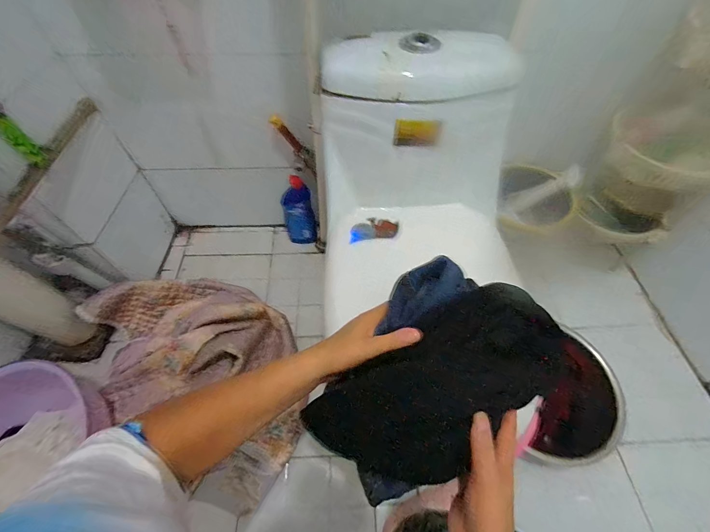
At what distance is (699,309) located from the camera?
864 millimetres

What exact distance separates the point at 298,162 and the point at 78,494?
79.0 cm

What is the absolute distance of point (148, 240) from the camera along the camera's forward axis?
96.0 cm

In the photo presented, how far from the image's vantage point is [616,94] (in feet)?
2.35

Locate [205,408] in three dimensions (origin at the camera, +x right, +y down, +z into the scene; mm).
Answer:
(-145, 138, 300)

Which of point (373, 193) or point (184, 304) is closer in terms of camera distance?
point (373, 193)

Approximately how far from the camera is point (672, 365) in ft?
2.71

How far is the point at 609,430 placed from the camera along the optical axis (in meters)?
0.72

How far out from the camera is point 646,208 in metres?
0.80

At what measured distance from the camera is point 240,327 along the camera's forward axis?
785 mm

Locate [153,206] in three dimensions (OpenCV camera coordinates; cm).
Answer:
(-60.7, -18.1, 93.0)

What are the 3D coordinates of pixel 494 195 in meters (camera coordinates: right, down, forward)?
(0.272, -0.139, 0.604)

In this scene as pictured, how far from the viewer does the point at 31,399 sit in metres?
0.68

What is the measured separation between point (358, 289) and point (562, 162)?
0.68 metres

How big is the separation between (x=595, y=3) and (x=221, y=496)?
1.32 m

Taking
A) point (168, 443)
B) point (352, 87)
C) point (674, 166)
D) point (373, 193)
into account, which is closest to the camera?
point (168, 443)

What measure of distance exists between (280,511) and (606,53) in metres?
1.26

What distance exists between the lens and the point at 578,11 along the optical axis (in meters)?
0.68

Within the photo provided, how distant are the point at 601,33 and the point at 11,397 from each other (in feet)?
4.94

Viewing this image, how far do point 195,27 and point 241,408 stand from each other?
764 millimetres

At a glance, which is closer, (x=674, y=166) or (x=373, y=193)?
(x=373, y=193)

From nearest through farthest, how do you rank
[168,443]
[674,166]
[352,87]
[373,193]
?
[168,443], [352,87], [373,193], [674,166]

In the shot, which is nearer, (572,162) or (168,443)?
(168,443)
